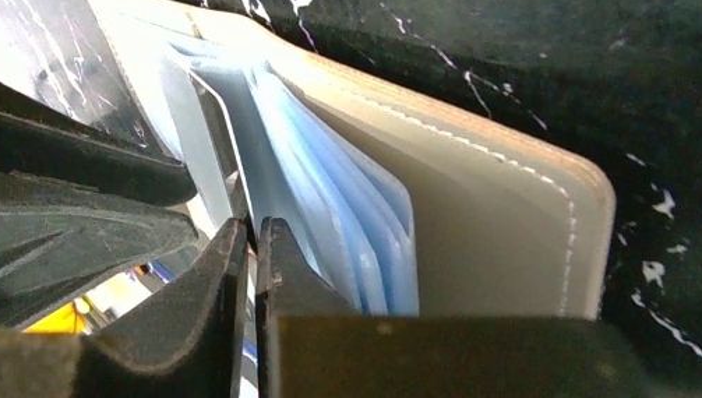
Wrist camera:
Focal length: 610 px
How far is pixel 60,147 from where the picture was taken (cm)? Somewhere near 17.3 centimetres.
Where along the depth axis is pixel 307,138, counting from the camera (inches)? 4.7 inches or so.
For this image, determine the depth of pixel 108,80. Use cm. 22.2 centimetres.
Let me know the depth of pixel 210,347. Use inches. It's about 3.2 inches away.
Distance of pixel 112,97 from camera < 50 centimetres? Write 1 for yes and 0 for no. 1
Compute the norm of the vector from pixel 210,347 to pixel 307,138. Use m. ~0.051 metres
